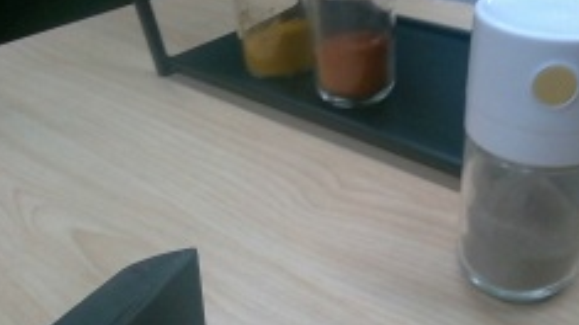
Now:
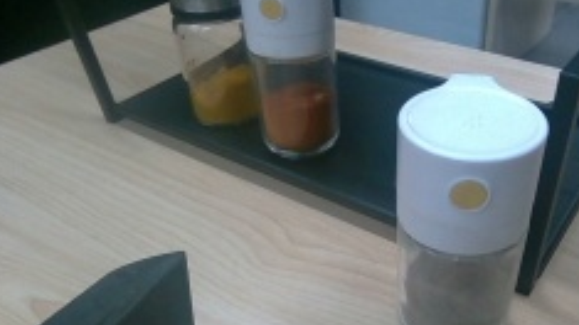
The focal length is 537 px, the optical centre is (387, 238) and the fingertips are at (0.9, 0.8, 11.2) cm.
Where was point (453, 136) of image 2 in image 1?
[538, 20]
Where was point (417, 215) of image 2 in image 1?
[491, 119]
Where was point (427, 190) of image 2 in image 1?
[506, 84]
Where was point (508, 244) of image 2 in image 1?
out of view
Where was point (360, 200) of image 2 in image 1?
[417, 145]
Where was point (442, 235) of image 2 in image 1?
[519, 141]
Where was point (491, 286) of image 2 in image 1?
[568, 213]
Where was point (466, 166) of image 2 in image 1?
[556, 48]
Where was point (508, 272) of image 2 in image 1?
out of view
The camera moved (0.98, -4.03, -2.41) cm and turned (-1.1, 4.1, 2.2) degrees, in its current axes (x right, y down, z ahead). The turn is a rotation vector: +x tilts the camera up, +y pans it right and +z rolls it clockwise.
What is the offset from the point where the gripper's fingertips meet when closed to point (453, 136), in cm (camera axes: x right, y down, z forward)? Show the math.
Same point in image 1: (538, 20)
Lens distortion: small
Corrected for the turn = (538, 20) rotated by (1.1, -4.1, -2.2) degrees = (490, 7)
Parallax in y = 7 - 136 = -129 px
Pixels from centre = 7 - 238 = -231 px
Depth = (focal length * move down - pixels from centre * move ahead) / parallax = (537 * (-4.03) - (-231) * (-2.41)) / (-129) = (-2164.11 - 556.71) / (-129) = -2720.82 / (-129) = 21.1 cm
Right of the camera = (x - centre x) * depth / focal length = (453 - 387) * 21.1 / 537 = 2.6 cm
Down from the camera = (y - centre y) * depth / focal length = (136 - 238) * 21.1 / 537 = -4.0 cm
Offset = (right, down, depth) - fingertips = (2.6, -4.0, 21.1) - (0.9, 0.8, 11.2) = (1.7, -4.8, 9.9) cm
Between the fingers? no
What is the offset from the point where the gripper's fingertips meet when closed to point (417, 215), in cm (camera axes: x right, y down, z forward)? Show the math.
Same point in image 1: (491, 119)
Lens distortion: small
Corrected for the turn = (491, 119) rotated by (1.1, -4.1, -2.2) degrees = (447, 106)
Parallax in y = 106 - 215 = -109 px
Pixels from centre = 106 - 238 = -132 px
Depth = (focal length * move down - pixels from centre * move ahead) / parallax = (537 * (-4.03) - (-132) * (-2.41)) / (-109) = (-2164.11 - 318.12) / (-109) = -2482.23 / (-109) = 22.8 cm
Right of the camera = (x - centre x) * depth / focal length = (417 - 387) * 22.8 / 537 = 1.3 cm
Down from the camera = (y - centre y) * depth / focal length = (215 - 238) * 22.8 / 537 = -1.0 cm
Offset = (right, down, depth) - fingertips = (1.3, -1.0, 22.8) - (0.9, 0.8, 11.2) = (0.4, -1.8, 11.6) cm
Between the fingers? no
